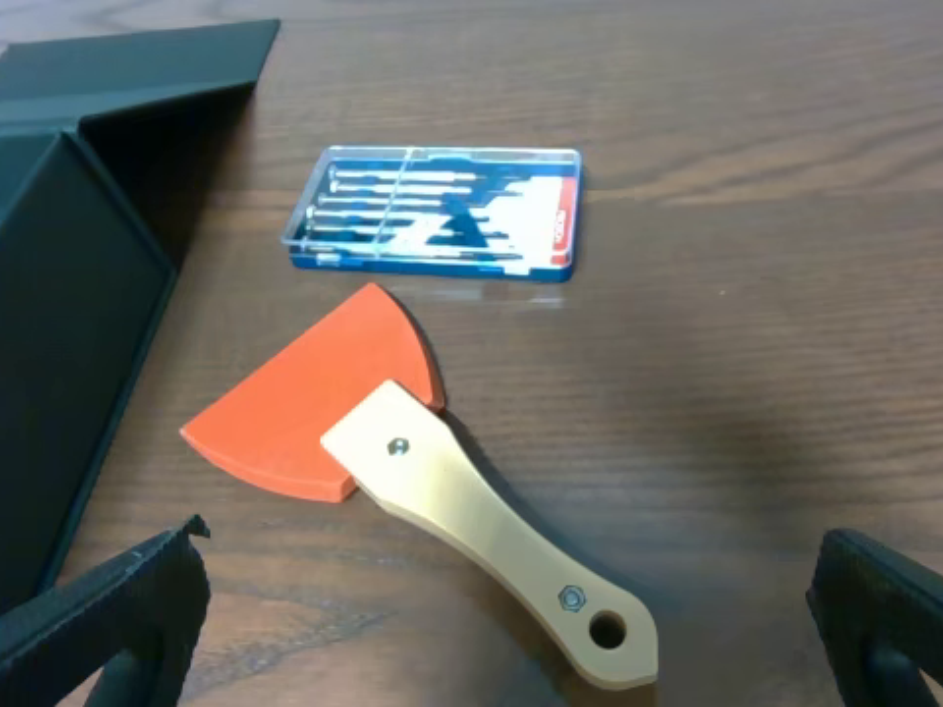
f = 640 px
fingertip-to-orange scraper lateral offset - 0.065m left
fingertip-to-blue case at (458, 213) lateral offset - 0.022m left
EE-frame vertical error the blue case - 0.007m up
the blue case forward distance from tips along the gripper's axis - 0.221m
